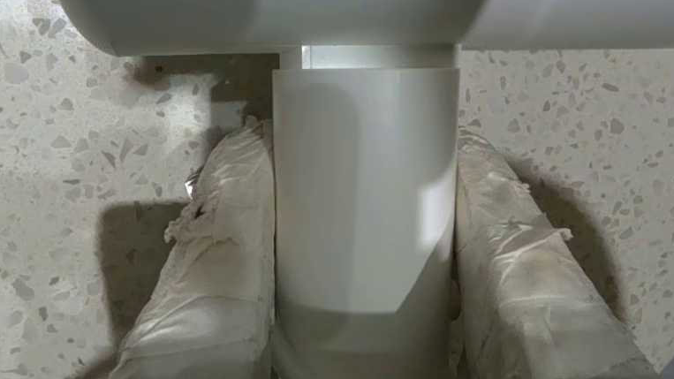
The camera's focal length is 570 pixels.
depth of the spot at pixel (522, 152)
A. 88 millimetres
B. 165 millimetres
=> B. 165 millimetres
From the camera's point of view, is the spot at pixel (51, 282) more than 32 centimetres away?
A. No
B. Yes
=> A. No
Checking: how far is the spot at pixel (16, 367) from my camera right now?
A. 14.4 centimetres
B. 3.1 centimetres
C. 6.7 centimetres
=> A. 14.4 centimetres
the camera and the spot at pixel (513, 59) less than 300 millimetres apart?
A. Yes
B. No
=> A. Yes
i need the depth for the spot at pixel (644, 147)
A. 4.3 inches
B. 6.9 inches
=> B. 6.9 inches
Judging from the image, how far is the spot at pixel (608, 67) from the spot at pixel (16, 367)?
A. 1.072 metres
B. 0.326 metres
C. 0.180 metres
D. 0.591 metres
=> C. 0.180 metres
